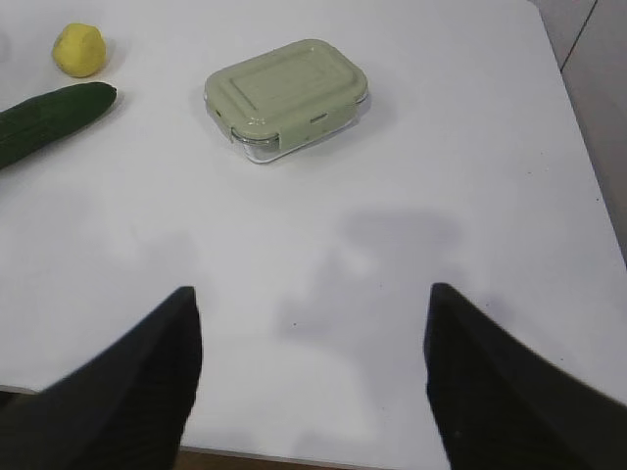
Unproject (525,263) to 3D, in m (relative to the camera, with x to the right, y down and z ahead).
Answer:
(0.174, 0.039, 0.402)

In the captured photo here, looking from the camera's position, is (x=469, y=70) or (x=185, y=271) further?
(x=469, y=70)

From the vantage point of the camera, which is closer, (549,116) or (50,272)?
(50,272)

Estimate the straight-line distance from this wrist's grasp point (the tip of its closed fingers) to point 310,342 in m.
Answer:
0.245

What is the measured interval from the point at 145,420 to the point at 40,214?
1.308 feet

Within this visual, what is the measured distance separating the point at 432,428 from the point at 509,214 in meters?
0.204

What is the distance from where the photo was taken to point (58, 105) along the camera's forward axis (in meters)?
0.451

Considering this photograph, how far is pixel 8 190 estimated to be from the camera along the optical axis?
0.434 meters

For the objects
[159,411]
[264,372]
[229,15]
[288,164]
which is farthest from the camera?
[229,15]

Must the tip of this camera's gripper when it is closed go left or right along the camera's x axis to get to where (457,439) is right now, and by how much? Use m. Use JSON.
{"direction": "right", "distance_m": 0.030}

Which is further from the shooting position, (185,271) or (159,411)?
(185,271)

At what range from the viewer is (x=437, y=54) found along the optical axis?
0.572 meters

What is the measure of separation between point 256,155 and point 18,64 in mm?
318

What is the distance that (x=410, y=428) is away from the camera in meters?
0.323

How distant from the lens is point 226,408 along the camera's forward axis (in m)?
0.328

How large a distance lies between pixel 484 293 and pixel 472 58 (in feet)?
1.024

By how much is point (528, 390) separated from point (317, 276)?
1.041 feet

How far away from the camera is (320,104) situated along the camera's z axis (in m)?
0.431

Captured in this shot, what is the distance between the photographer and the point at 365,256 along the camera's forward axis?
40.3 centimetres

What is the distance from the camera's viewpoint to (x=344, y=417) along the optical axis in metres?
0.326

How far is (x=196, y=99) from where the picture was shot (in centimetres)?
51.5

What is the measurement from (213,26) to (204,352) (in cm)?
41.5

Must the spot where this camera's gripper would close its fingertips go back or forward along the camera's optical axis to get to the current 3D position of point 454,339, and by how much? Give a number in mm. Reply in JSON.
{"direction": "back", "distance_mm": 24}

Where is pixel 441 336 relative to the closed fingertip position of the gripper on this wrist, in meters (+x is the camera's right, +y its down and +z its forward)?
(0.028, 0.000, -0.017)

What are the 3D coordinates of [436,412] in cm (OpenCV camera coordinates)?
(2.7, 4.4, 11.0)

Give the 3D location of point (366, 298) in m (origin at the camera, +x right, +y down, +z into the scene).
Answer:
(0.040, 0.064, 0.379)

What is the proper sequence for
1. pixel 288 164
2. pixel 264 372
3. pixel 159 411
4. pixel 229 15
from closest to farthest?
1. pixel 159 411
2. pixel 264 372
3. pixel 288 164
4. pixel 229 15
